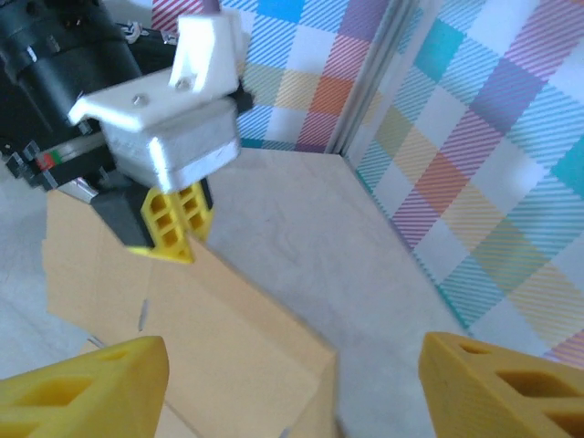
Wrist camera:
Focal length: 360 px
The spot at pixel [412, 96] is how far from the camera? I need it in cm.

71.6 centimeters.

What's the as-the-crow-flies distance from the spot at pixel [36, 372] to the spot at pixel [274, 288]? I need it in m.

0.460 meters.

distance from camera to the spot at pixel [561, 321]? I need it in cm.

47.7 centimeters.

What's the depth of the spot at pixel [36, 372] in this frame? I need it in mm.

72 millimeters.

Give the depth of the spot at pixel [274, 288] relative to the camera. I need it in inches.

20.7 inches.

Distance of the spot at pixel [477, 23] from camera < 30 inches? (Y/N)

Y.

